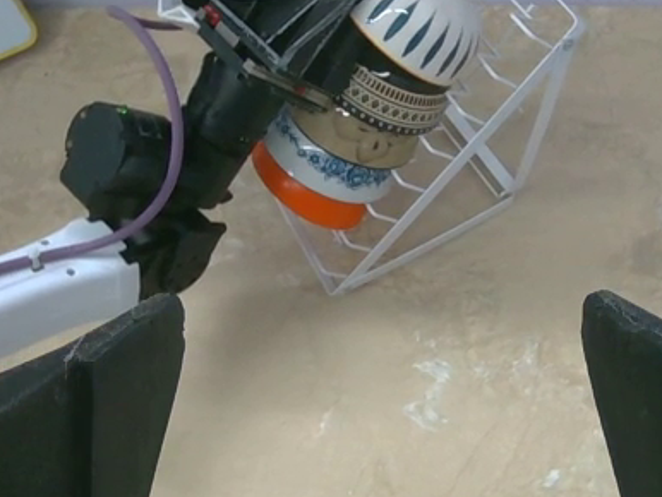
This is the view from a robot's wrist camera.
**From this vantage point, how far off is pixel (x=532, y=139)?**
0.539 metres

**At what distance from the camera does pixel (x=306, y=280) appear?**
0.632 metres

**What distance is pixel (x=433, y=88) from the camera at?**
0.479 metres

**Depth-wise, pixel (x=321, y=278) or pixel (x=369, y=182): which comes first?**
Pixel (x=369, y=182)

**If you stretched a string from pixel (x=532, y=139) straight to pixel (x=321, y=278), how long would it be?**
0.225 metres

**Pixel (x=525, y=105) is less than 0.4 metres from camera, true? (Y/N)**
N

